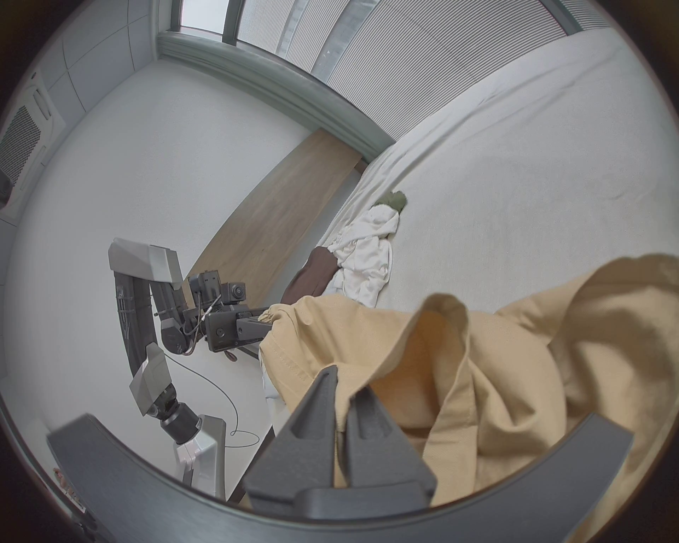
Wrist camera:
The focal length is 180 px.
Range to the spot at pixel (268, 167), in millimetres?
Answer:
1019 millimetres.
camera to the spot at pixel (462, 262) distance pls
In millimetres, please.
Answer:
The camera is 197 millimetres from the spot at pixel (462, 262).
which is deeper the spot at pixel (282, 265) or the spot at pixel (378, 223)
Answer:
The spot at pixel (282, 265), I'd say.
